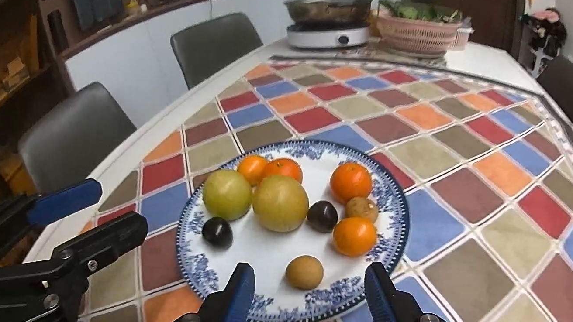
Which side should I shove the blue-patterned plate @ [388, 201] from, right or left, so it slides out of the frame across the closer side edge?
Left.
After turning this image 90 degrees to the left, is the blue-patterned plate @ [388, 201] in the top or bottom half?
Top.
